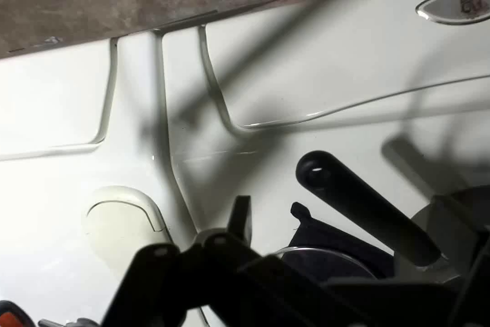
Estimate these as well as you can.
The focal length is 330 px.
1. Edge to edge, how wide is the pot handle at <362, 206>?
2.7 centimeters
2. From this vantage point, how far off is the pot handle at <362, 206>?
22.4 centimeters
